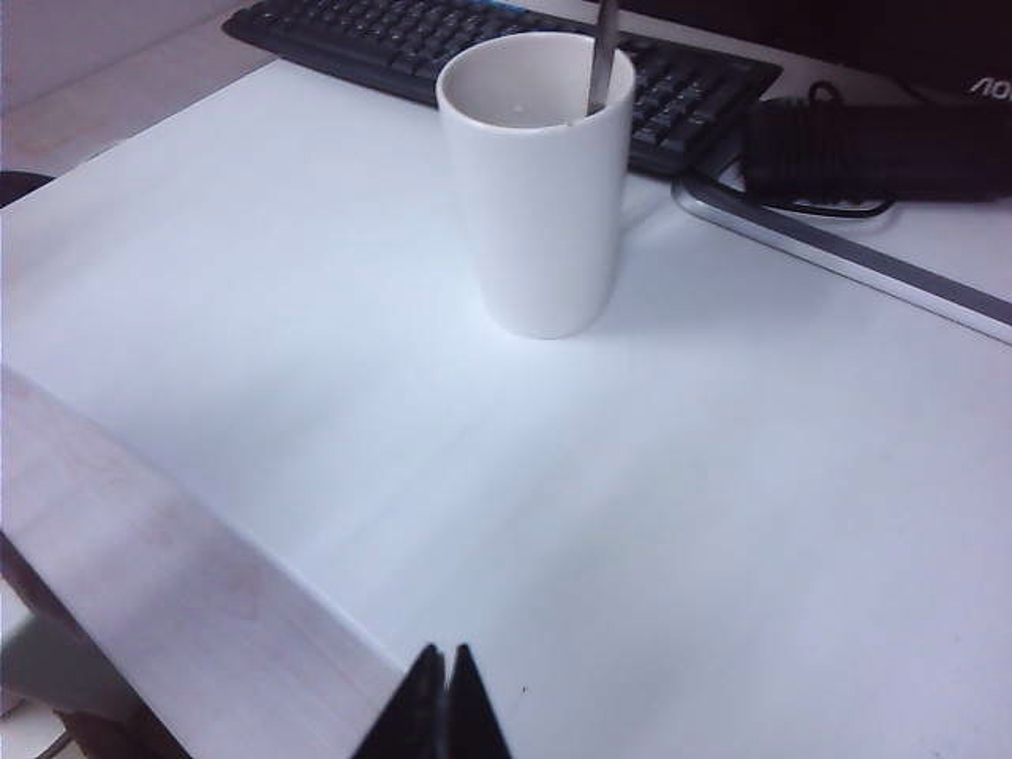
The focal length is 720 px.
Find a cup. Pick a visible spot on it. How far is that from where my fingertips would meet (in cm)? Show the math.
Where the fingertips would meet: pixel (447, 657), depth ~ 9.6 cm
Cup: pixel (539, 165), depth ~ 29.0 cm
Forward = object depth - fingertip depth = 29.0 - 9.6 = 19.4 cm
Right of the fingertips ~ 1.9 cm
Down from the fingertips ~ -12.3 cm
Total distance = sqrt(forward**2 + right**2 + down**2) = sqrt(19.4**2 + 1.9**2 + (-12.3)**2) = 23.0 cm
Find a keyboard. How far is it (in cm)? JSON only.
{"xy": [391, 46], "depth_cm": 54.7}
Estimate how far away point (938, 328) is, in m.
0.358
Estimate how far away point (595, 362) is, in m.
0.358
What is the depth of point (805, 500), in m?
0.300
